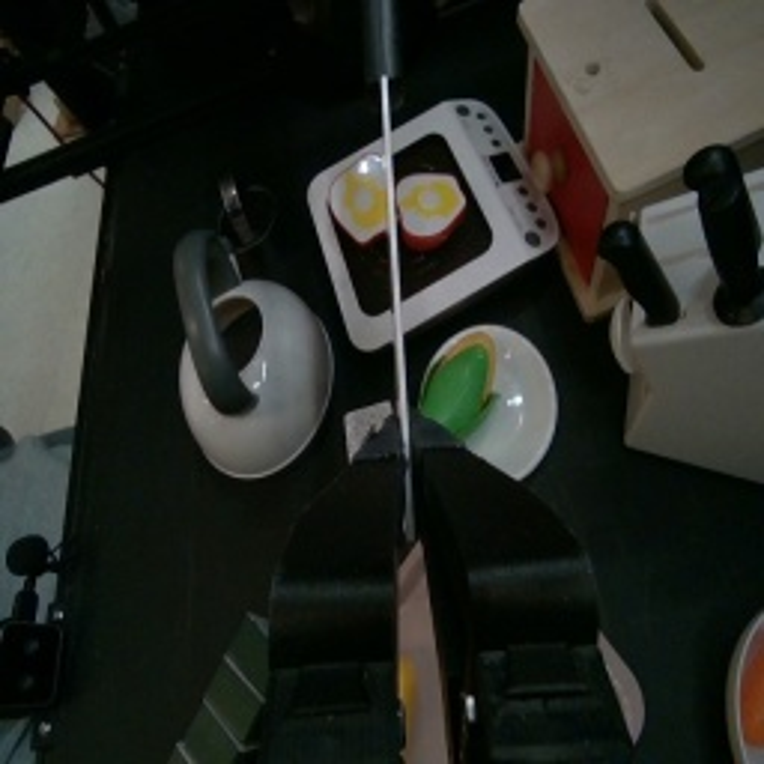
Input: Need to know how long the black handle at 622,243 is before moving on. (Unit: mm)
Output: 59 millimeters
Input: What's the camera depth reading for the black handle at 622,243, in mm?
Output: 223 millimeters
